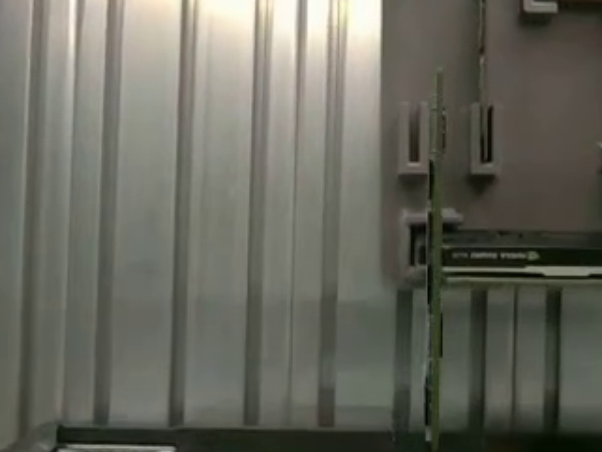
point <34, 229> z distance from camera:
41 cm
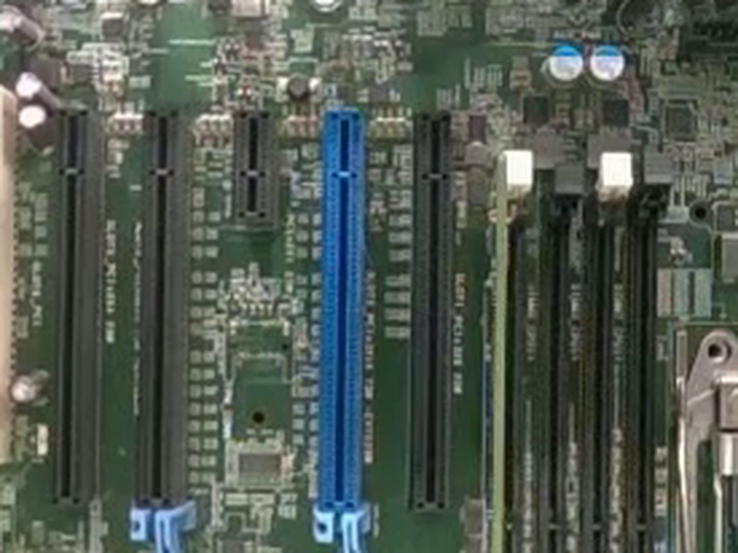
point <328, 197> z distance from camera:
24 cm
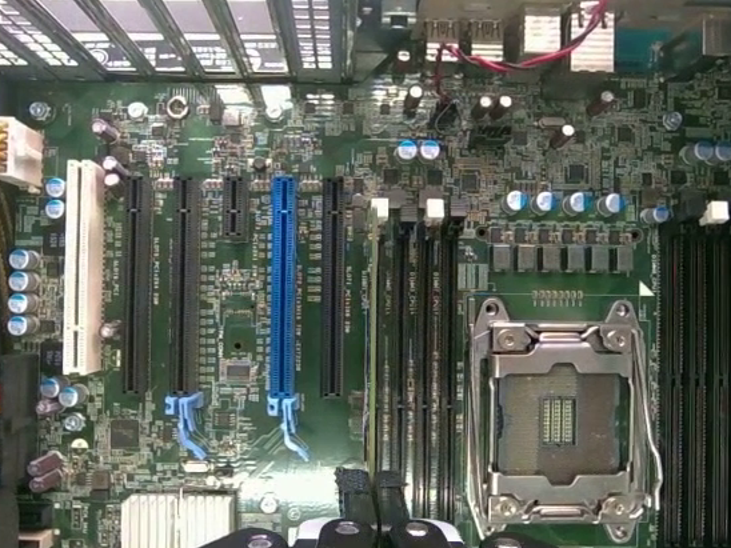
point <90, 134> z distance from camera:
22 cm
